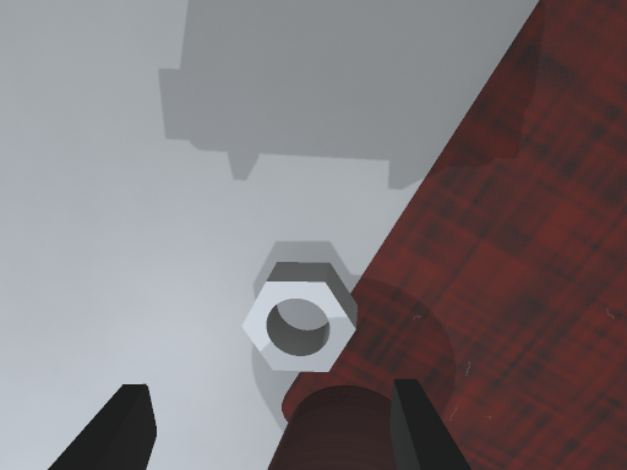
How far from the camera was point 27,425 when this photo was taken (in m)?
0.237

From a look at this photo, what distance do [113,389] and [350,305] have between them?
0.129 meters

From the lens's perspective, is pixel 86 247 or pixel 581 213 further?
pixel 86 247

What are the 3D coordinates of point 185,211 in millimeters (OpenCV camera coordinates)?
(-53, -10, 190)

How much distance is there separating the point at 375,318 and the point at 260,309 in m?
0.050

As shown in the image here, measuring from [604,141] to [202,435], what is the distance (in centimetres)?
21.4

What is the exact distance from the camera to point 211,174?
0.183 m

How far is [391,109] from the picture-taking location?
0.167m

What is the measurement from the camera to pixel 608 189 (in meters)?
0.165

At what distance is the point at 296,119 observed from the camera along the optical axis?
0.567 ft

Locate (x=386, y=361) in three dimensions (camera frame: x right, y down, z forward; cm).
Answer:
(3.2, 5.5, 19.8)

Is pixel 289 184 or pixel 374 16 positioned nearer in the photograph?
pixel 374 16

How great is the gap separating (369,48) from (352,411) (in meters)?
0.139

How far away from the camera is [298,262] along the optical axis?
18.8 centimetres

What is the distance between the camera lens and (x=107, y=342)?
0.704 ft

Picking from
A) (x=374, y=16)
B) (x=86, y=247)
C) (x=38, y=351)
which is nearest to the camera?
(x=374, y=16)

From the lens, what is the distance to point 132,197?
0.191m
